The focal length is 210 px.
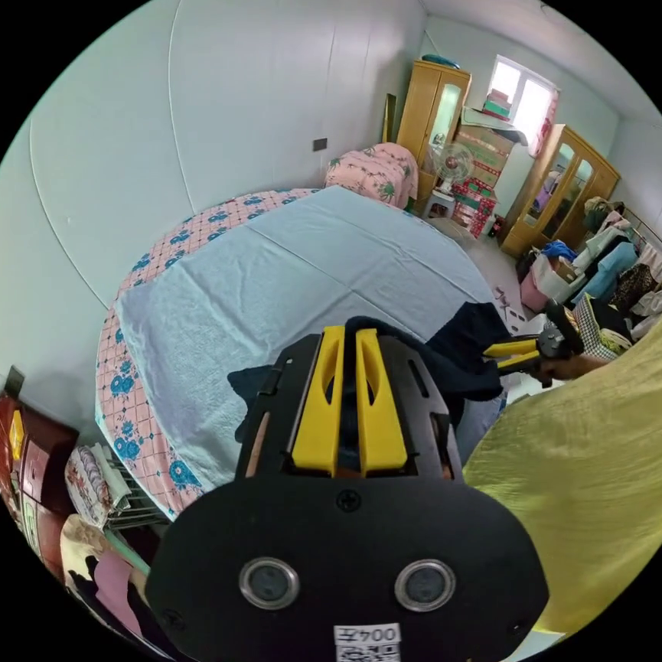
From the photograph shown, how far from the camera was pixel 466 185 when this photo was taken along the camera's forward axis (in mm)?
1950

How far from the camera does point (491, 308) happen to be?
22.23 inches

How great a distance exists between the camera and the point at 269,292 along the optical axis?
1.930 ft

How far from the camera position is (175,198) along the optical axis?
0.721 m

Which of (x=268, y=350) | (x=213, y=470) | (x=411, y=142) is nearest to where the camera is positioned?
(x=213, y=470)

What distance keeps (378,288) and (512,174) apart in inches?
135.66

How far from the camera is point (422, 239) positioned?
781 mm

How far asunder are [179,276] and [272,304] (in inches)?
14.86

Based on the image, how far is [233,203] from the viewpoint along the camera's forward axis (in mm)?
903

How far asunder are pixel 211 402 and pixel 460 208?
3092 millimetres

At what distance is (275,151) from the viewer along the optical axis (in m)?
1.020

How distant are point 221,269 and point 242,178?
72.9cm

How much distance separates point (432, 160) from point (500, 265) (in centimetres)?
159.4

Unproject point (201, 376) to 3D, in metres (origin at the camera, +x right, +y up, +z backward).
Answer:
(-0.303, -0.105, -0.448)

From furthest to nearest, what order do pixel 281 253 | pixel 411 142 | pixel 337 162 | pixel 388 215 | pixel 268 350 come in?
pixel 411 142, pixel 337 162, pixel 388 215, pixel 281 253, pixel 268 350

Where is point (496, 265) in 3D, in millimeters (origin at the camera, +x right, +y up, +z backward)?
(2066, 833, -2141)

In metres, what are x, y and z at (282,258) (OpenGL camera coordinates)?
(-0.159, 0.236, -0.671)

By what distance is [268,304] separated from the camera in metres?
0.566

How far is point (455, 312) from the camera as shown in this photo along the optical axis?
57.8cm

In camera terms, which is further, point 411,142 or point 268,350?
point 411,142

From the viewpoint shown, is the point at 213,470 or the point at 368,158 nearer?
the point at 213,470

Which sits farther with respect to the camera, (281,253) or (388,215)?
(388,215)

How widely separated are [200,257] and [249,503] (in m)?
0.826
